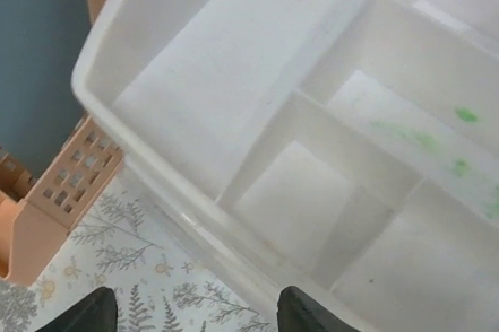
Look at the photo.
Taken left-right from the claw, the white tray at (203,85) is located 0.003 meters to the right.
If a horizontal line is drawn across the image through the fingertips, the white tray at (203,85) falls above it.
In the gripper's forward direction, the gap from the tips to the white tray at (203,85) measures 0.144 meters.
